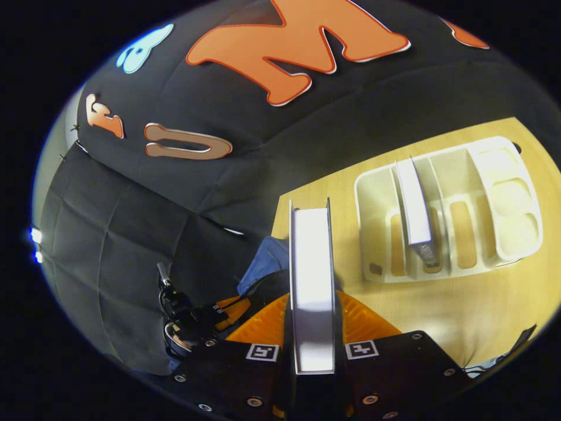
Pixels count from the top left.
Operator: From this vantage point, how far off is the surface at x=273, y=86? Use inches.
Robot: 13.0
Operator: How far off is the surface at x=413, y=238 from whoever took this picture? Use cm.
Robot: 20.3
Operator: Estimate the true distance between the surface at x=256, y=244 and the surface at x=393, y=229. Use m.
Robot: 0.946
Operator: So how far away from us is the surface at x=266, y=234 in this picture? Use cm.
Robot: 126.5
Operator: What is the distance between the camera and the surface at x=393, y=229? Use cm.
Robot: 43.5
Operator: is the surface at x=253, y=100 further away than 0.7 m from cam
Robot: Nope
